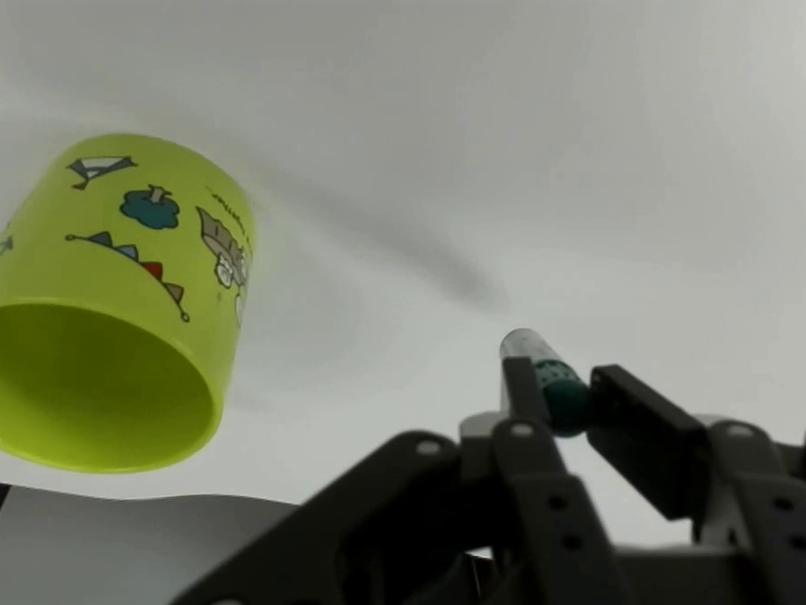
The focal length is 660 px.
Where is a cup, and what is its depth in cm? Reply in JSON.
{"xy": [144, 250], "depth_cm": 20.7}
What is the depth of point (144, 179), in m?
0.230
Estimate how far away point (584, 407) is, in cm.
16.7
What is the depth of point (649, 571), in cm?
9.3
